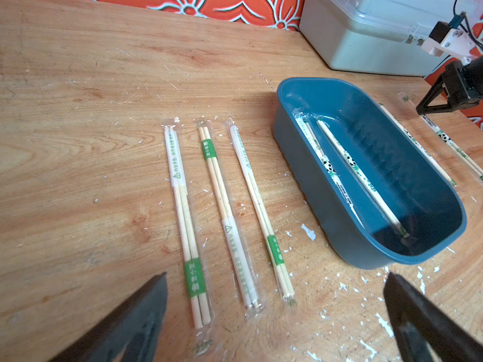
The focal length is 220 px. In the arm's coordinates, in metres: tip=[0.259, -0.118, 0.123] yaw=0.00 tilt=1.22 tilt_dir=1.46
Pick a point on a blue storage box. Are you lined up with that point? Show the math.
Blue storage box: at (420, 196)
Where the gripper would land if lowered straight down: (234, 323)
Gap right in the image: about 0.220 m
Gap up in the image: about 0.131 m
Image right, in the arm's axes = (cos(yaw), sin(yaw)) = (cos(0.00), sin(0.00)) = (1.000, 0.000)
Image up, in the arm's axes = (-sin(yaw), cos(yaw)) = (0.000, 1.000)
Move = gap right * image right + gap up * image up = 0.220 * (1.000, 0.000) + 0.131 * (0.000, 1.000) = (0.220, 0.131) m
Target = tip + move = (0.259, -0.118) + (0.220, 0.131) = (0.479, 0.013) m
Length of the move = sqrt(0.220^2 + 0.131^2) = 0.256 m
Lined up (within 0.02 m)? 0.256 >= 0.02, so no
